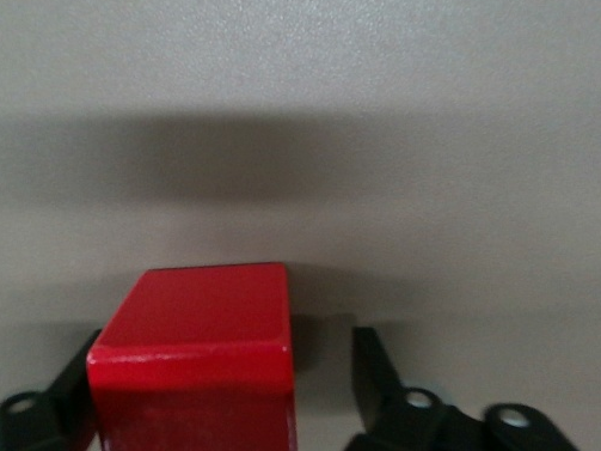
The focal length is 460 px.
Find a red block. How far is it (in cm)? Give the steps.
Position in the image: (190, 364)
Endpoints: (87, 364), (290, 356)
Size in pixels = √((290 - 87)² + (364 - 356)²) = 203 px
Physical size ≈ 4.6 cm
Distance = focal length × physical size / size in pixels = 460 × 4.6 / 203 = 10.4 cm
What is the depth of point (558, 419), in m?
0.156
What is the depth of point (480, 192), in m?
0.141
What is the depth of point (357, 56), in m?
0.134
